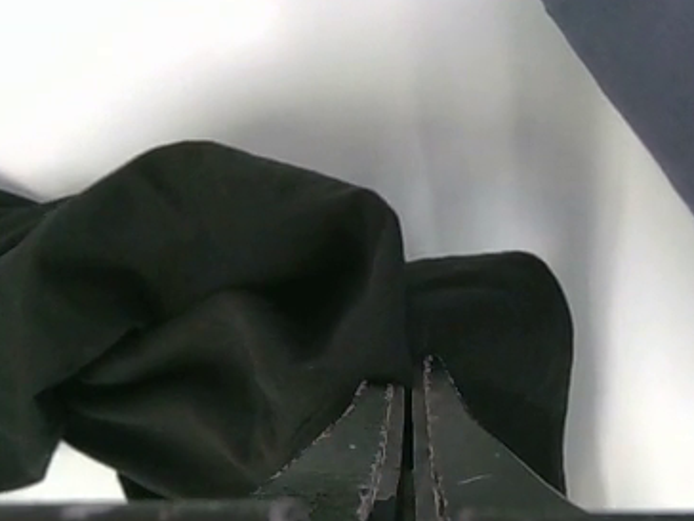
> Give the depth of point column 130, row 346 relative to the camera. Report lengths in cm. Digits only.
28.5
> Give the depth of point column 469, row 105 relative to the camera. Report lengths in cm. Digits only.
25.5
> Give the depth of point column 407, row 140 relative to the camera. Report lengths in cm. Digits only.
26.7
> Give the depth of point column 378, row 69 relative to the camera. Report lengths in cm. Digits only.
26.8
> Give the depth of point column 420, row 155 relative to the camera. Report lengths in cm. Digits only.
26.5
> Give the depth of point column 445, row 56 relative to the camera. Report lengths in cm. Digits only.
25.7
